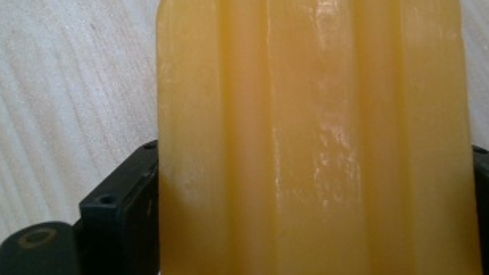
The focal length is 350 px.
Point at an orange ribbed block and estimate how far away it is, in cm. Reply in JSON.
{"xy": [311, 148], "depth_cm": 6.9}
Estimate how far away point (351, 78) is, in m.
0.081
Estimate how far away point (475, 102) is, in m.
0.108
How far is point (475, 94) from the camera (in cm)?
10.8
